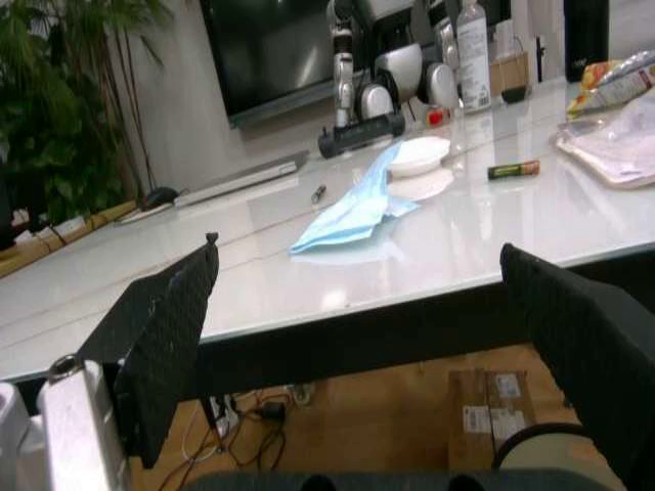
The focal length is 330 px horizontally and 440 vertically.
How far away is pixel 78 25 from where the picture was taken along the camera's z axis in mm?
2114

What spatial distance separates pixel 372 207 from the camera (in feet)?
0.954

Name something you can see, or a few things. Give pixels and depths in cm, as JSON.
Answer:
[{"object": "mask", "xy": [354, 212], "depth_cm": 29.4}, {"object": "lid", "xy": [419, 155], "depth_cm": 40.3}, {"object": "small pen-like stick", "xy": [515, 168], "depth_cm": 30.0}, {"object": "tabletop", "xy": [306, 282], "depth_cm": 24.7}]

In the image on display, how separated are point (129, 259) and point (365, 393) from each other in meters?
1.088

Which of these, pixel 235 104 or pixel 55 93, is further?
pixel 235 104

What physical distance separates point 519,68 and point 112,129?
2746mm

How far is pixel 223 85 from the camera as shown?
7.896 ft

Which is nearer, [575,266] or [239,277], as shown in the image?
[575,266]

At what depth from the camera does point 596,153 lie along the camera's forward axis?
10.66 inches

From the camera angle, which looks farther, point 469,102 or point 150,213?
point 150,213

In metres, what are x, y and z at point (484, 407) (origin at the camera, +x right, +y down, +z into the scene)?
(0.426, 0.321, 0.872)

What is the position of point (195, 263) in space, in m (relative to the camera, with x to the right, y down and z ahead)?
(-0.041, 0.004, 0.106)

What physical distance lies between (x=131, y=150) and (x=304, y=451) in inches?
87.17

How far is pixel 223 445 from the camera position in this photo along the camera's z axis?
1.324 metres

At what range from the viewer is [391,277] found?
0.216 meters

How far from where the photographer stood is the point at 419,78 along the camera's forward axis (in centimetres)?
103.8

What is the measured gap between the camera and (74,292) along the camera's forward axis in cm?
40.6

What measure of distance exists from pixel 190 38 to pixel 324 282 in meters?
2.710
